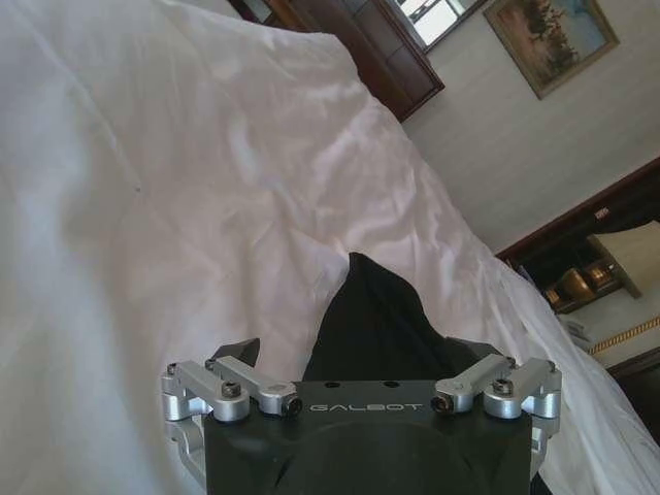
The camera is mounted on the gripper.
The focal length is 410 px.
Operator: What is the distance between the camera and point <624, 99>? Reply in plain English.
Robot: Point <624, 99> appears at a camera distance of 3.04 meters.
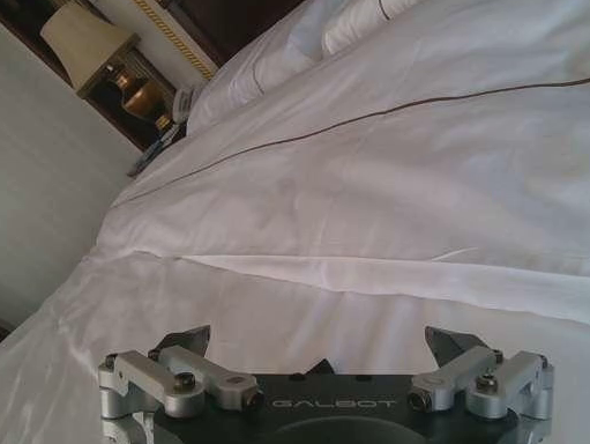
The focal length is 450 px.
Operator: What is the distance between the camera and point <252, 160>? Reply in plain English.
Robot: Point <252, 160> appears at a camera distance of 0.68 meters.
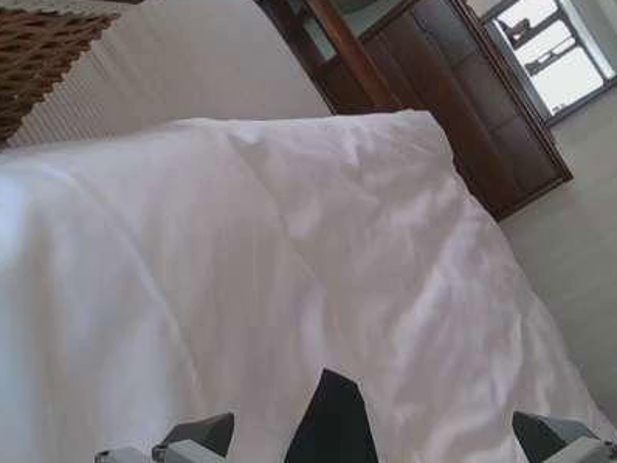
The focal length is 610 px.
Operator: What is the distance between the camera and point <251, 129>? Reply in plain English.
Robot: Point <251, 129> appears at a camera distance of 0.54 meters.
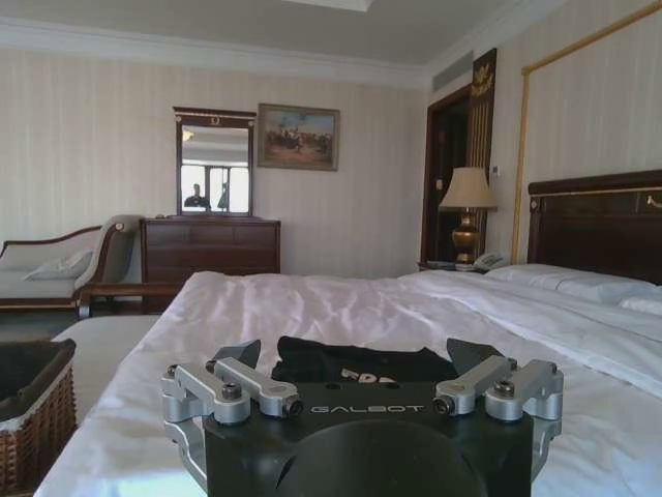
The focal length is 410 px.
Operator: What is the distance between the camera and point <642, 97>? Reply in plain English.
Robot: Point <642, 97> appears at a camera distance of 1.96 meters.
